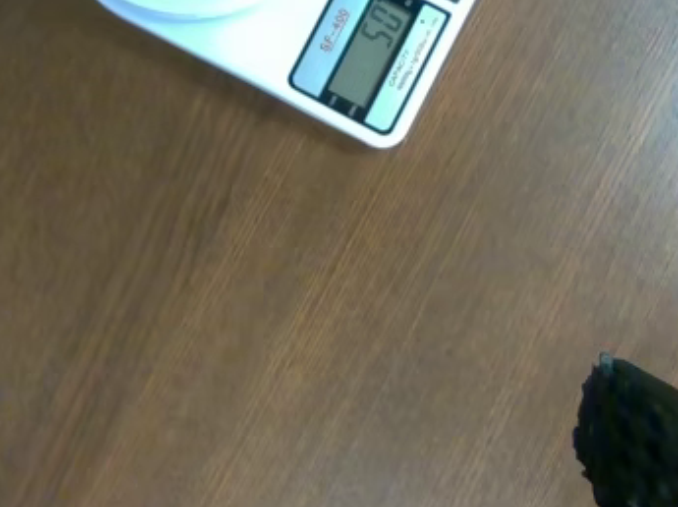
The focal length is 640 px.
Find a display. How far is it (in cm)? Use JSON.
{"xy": [380, 32], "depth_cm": 30.7}
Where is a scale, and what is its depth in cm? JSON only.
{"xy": [323, 6], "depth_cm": 30.6}
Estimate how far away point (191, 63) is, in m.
0.331
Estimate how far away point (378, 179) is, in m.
0.319
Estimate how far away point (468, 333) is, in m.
0.310
